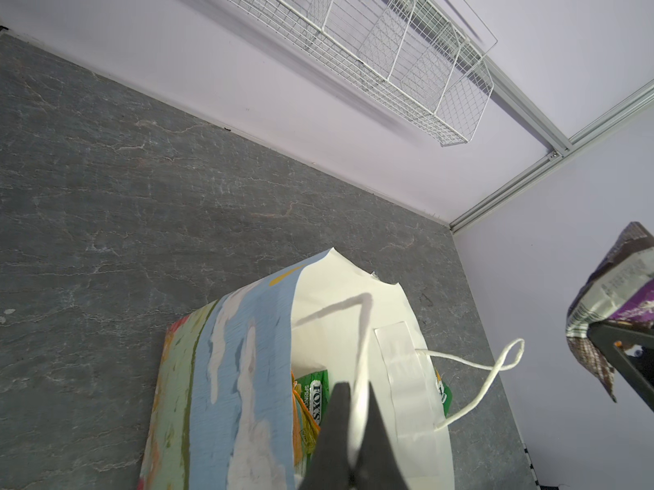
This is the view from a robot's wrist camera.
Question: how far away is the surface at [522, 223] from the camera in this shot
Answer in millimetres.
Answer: Looks like 790 mm.

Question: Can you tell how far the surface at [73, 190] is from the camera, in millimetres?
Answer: Approximately 402 mm.

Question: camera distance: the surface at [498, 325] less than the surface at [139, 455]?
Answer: no

